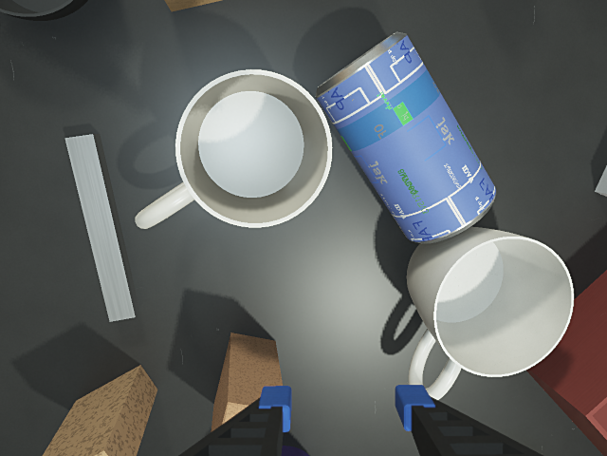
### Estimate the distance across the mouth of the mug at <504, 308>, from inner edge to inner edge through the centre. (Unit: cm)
8.9 centimetres

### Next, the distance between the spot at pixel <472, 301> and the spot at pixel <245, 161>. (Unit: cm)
20.3 centimetres

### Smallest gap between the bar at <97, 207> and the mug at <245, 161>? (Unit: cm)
3.3 centimetres

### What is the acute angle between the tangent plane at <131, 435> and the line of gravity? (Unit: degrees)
0 degrees

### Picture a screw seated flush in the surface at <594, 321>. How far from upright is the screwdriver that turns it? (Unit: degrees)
90 degrees

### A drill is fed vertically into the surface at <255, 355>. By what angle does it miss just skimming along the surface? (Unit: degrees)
0 degrees

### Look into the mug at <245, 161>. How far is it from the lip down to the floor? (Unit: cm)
9.1 centimetres

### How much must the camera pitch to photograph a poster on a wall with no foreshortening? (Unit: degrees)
77 degrees

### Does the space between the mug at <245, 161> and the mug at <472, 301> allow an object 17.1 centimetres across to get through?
nope

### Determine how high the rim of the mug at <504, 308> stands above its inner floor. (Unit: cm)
6.9 centimetres

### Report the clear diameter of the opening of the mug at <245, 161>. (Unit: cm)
7.5 centimetres

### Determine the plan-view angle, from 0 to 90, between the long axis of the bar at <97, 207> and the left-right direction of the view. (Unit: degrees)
82 degrees

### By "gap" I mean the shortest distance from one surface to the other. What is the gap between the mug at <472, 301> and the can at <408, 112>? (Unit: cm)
0.7 centimetres

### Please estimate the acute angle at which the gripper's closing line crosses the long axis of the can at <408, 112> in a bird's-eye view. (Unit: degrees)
56 degrees

